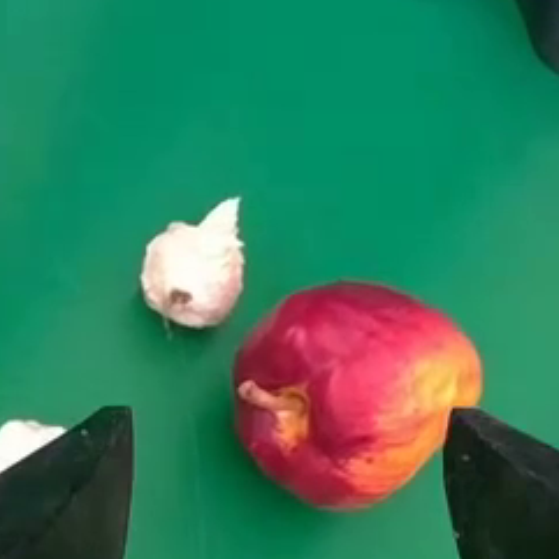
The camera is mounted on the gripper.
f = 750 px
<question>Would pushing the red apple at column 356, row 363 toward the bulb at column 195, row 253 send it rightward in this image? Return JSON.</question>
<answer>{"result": "no"}</answer>
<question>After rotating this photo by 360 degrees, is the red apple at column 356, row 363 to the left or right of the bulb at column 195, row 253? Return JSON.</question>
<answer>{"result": "right"}</answer>
